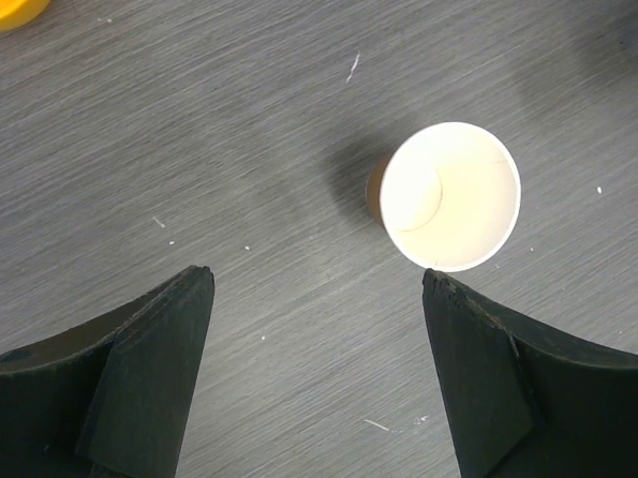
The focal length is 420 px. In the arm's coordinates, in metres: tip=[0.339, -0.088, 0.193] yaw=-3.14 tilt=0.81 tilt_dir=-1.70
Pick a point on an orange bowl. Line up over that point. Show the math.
Orange bowl: pixel (11, 5)
Where the gripper would land: (288, 229)
Offset right in the image ≈ -0.156 m
Offset up in the image ≈ 0.131 m
Image right, in the arm's axes = (cos(yaw), sin(yaw)) = (cos(-3.14), sin(-3.14)) = (-1.000, -0.002)
Image up, in the arm's axes = (-sin(yaw), cos(yaw)) = (0.002, -1.000)
Move = offset right × image right + offset up × image up = -0.156 × (-1.000, -0.002) + 0.131 × (0.002, -1.000) = (0.156, -0.131) m
Target = tip + move = (0.339, -0.088) + (0.156, -0.131) = (0.495, -0.219) m
Distance to move = √(0.156² + (-0.131)²) = 0.204 m
Lined up to begin with (within 0.02 m)? 0.204 ≥ 0.02, so no
